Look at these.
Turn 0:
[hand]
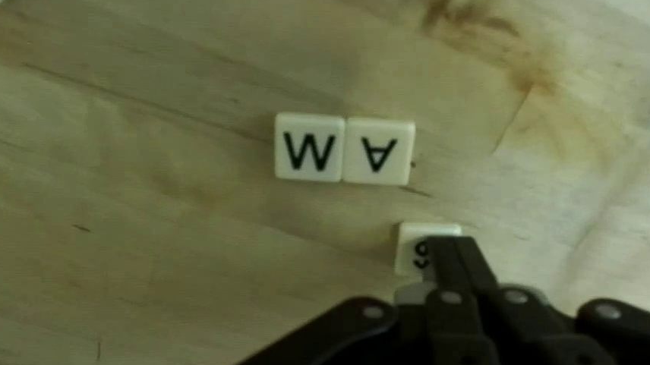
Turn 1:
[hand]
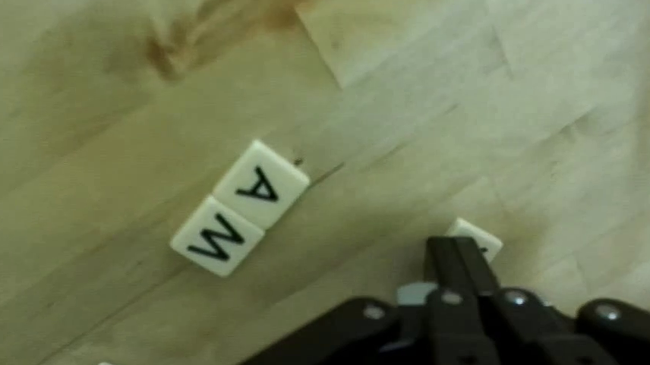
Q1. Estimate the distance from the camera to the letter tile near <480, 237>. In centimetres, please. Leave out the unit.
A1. 17.2

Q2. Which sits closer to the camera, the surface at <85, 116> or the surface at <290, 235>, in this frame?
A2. surface at <85, 116>

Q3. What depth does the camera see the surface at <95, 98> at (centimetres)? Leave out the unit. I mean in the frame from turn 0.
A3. 15.2

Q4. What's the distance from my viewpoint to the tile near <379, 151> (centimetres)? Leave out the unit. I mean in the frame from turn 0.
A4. 15.4

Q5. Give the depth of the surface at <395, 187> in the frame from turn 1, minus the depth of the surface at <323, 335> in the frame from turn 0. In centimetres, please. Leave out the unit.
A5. 5.0

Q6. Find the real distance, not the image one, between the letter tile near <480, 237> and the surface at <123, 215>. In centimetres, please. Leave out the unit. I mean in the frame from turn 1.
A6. 10.4

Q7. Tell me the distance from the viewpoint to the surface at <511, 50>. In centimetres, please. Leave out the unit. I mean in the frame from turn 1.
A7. 14.8

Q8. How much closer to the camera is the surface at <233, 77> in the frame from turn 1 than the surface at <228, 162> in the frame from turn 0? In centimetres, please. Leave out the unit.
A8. 2.4

